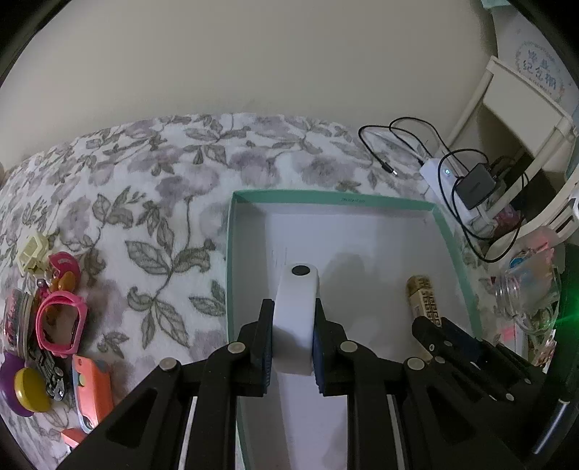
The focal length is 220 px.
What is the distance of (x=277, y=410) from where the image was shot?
0.128 meters

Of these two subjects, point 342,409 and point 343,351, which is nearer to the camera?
point 343,351

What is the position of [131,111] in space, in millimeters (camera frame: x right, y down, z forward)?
(-284, -249, 270)

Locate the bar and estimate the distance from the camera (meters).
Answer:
(422, 293), 0.173 meters

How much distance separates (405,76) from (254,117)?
0.287m

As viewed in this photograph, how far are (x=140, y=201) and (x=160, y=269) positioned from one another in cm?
8.7

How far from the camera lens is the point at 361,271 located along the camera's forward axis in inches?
7.59

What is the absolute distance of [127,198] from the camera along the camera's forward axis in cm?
19.5

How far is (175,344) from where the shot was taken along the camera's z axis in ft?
0.465

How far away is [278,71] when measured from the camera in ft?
0.893

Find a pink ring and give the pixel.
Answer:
[60,322]

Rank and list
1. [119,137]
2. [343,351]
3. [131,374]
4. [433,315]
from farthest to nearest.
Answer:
1. [119,137]
2. [433,315]
3. [131,374]
4. [343,351]

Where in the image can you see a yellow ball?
(31, 389)

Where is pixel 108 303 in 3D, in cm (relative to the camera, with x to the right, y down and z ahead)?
(-15.6, 4.8, 14.3)

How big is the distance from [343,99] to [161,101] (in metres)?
0.320

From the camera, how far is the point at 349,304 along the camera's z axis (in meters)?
0.176

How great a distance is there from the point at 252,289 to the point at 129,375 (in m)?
0.128

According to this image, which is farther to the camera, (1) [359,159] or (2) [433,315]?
(1) [359,159]

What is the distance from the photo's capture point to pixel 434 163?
0.273 metres

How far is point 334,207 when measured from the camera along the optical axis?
0.211 meters
